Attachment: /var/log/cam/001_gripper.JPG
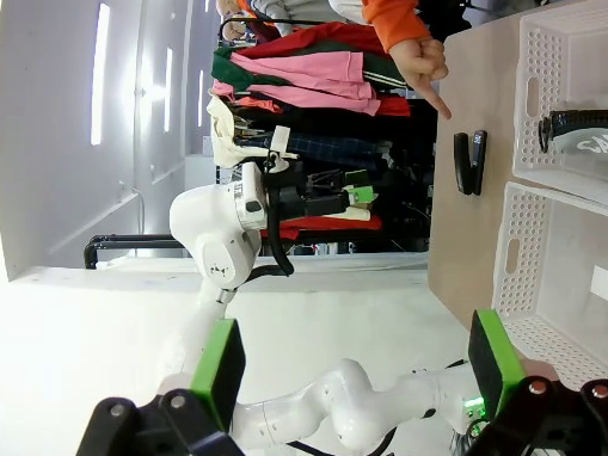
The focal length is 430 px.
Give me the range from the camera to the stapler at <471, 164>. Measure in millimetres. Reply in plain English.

About 779 mm.

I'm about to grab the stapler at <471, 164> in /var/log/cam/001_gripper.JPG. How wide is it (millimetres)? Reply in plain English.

About 55 mm across.

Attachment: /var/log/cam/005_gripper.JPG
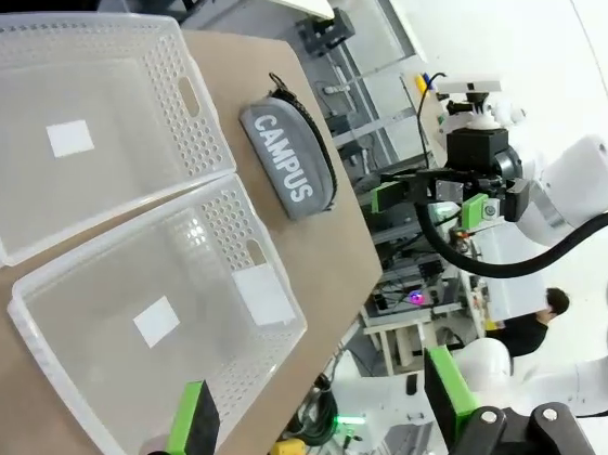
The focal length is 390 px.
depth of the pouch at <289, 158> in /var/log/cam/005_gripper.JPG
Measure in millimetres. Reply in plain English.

Maybe 616 mm.

